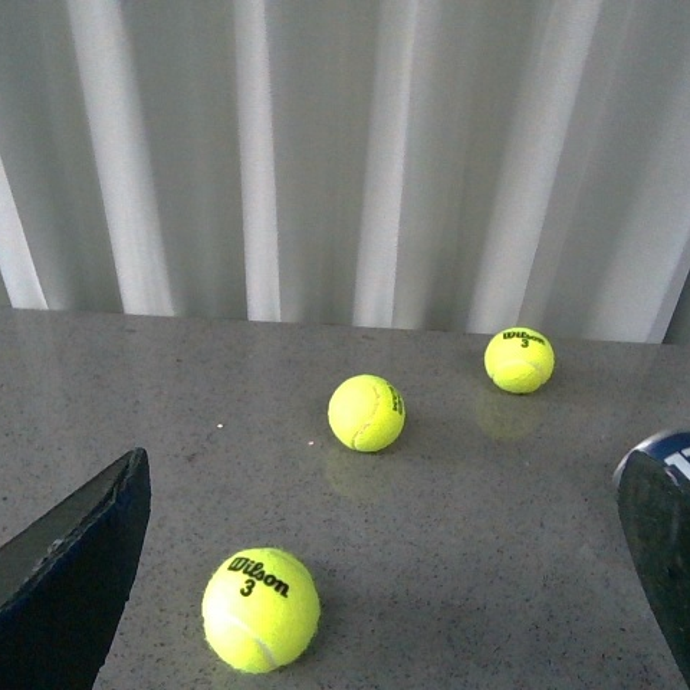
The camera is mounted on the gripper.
1. Is the can @ (687, 453) less than 60 cm from where the fingers end? Yes or no?
Yes.
